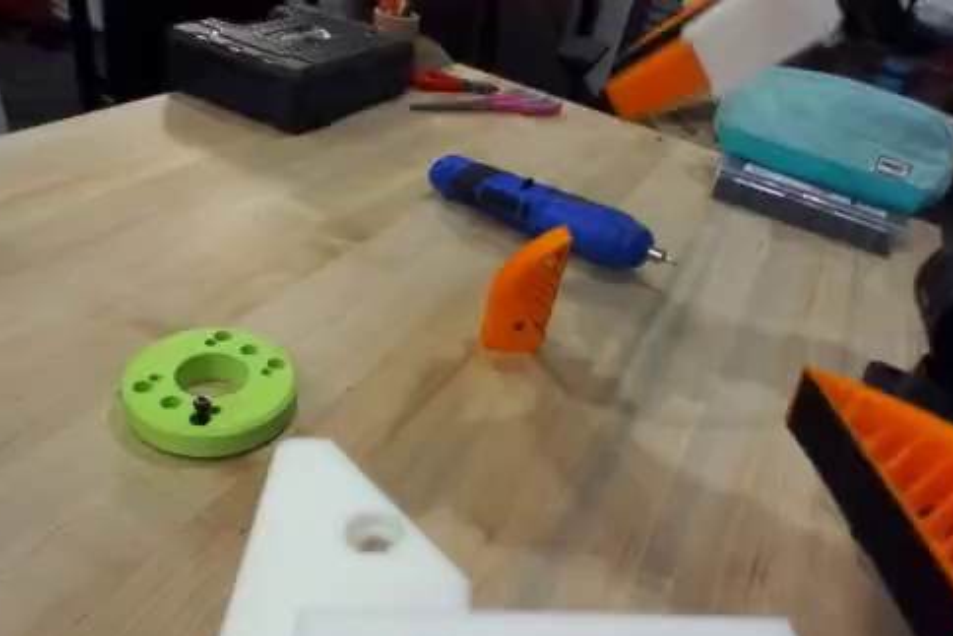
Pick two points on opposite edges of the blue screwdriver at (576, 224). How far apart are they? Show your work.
True size ≈ 22.2 cm
Edges: (434, 165), (670, 263)
Size in the image = √((670 − 434)² + (263 − 165)²) = 256 px
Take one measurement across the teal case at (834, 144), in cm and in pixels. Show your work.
True size ≈ 11.6 cm
Edges: (820, 186), (856, 84)
Size in the image = √((856 − 820)² + (186 − 84)²) = 108 px
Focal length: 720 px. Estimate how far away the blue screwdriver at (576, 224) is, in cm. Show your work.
Distance = focal length × true size / size in the image = 720 × 22.2 / 256 = 62.4 cm
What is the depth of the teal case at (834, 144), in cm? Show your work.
Distance = focal length × true size / size in the image = 720 × 11.6 / 108 = 77.3 cm
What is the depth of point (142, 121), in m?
0.674
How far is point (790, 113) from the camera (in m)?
0.757
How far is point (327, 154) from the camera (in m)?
0.686
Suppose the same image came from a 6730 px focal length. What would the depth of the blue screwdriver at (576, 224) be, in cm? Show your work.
Distance = focal length × true size / size in the image = 6730 × 22.2 / 256 = 583.6 cm
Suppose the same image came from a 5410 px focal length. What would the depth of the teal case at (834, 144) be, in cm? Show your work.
Distance = focal length × true size / size in the image = 5410 × 11.6 / 108 = 581.1 cm
